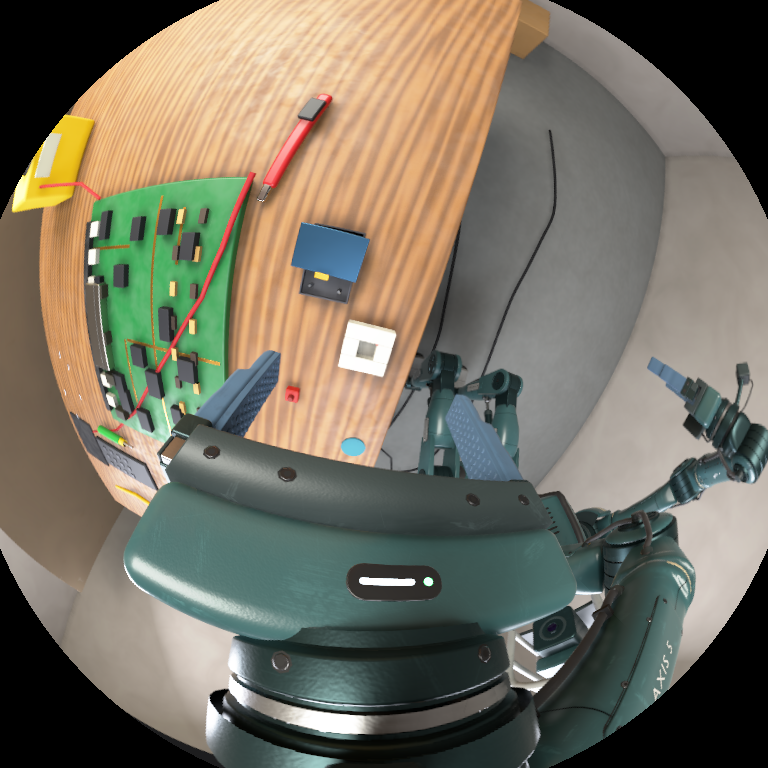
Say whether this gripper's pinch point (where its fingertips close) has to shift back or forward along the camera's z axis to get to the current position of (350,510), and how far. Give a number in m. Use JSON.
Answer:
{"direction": "back", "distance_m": 0.101}

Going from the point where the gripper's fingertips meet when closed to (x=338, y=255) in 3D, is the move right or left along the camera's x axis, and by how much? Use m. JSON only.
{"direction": "left", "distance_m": 0.066}

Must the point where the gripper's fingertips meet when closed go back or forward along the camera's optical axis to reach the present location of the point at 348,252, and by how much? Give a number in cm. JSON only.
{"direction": "forward", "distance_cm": 21.9}

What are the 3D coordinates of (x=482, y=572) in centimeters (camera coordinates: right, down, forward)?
(2.2, 4.2, 4.2)

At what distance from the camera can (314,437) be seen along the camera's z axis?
58.9cm

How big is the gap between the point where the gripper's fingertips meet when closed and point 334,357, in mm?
356

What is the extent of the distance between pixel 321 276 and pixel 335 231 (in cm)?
8.1

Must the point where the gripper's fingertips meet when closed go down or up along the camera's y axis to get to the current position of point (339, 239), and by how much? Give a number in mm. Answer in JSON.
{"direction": "up", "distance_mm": 237}

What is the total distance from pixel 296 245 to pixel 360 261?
11.3cm

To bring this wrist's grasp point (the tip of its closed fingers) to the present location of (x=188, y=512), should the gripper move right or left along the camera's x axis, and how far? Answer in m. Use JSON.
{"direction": "left", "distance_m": 0.030}

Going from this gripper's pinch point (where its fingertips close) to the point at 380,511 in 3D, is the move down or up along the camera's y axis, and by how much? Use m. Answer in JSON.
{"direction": "down", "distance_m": 0.027}

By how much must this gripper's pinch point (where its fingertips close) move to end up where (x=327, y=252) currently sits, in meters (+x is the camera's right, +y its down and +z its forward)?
(-0.084, -0.220, 0.218)

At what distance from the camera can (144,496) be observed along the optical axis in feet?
2.546

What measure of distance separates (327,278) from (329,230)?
0.083 m

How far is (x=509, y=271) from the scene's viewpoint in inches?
42.95

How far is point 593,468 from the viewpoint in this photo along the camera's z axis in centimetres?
142.8

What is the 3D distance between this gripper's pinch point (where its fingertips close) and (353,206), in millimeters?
372

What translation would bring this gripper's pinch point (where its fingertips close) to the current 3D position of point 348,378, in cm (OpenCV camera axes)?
(-6.4, -1.4, 36.4)

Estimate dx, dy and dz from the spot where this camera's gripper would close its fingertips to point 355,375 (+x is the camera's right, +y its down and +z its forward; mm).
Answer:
(-49, -20, 362)

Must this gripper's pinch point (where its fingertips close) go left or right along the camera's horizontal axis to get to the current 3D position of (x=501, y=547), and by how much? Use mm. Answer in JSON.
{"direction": "right", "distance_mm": 39}
